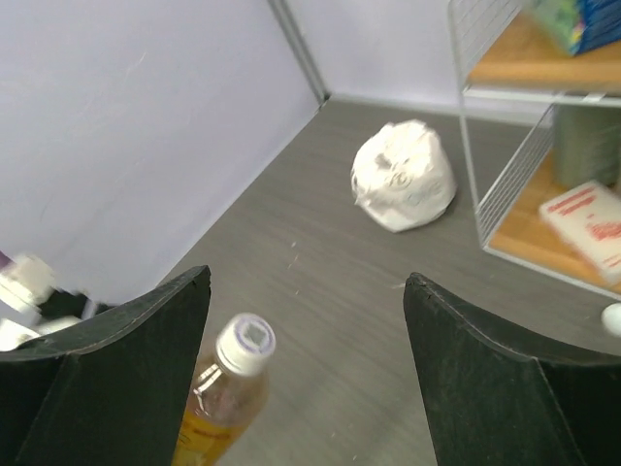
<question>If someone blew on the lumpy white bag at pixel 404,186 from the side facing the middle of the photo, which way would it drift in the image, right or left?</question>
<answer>Right.</answer>
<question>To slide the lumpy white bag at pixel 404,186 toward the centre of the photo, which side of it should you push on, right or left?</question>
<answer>Right.</answer>
